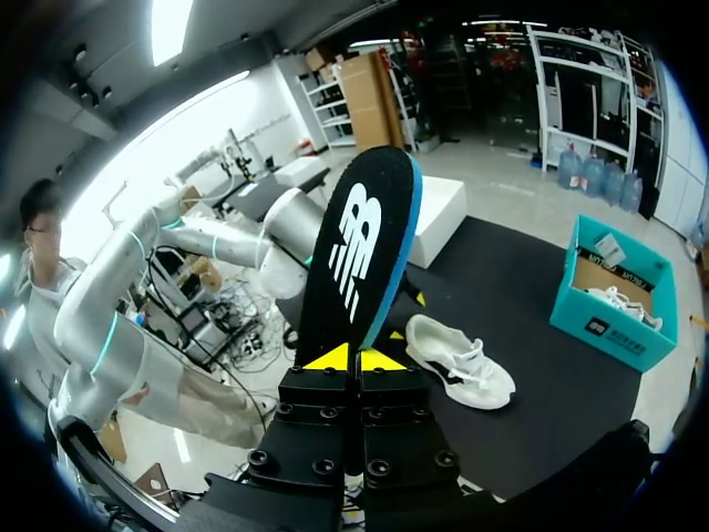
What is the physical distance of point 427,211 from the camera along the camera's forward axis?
2.197 feet

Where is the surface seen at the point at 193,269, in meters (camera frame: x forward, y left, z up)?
(2.597, 2.183, -0.111)

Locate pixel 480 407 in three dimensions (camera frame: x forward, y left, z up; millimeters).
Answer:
(362, -253, -297)

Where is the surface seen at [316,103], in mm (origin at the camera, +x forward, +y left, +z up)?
(4212, 871, 3424)

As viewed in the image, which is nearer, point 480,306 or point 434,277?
point 480,306

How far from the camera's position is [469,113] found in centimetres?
360.5

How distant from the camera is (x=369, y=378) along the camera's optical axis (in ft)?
0.273

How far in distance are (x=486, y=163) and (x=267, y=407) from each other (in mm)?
3428

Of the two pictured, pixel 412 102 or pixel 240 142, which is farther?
pixel 240 142

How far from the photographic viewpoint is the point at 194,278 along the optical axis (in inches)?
80.87

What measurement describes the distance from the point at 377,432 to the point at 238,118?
5.081 metres

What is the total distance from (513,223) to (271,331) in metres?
2.245

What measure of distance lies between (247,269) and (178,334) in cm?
121.9

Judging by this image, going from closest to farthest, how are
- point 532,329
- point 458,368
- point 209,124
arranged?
point 458,368
point 532,329
point 209,124

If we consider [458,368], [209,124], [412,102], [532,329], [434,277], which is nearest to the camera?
[458,368]

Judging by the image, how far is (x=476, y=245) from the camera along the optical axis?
2.272ft

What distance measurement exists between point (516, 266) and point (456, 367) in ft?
1.304

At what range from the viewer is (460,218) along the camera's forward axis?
766 millimetres

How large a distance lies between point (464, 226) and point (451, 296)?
0.304 meters

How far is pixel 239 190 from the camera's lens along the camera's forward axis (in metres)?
2.318

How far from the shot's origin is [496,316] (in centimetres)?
51.0

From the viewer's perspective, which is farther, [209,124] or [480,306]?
[209,124]

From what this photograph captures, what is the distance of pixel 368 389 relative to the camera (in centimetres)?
7.6
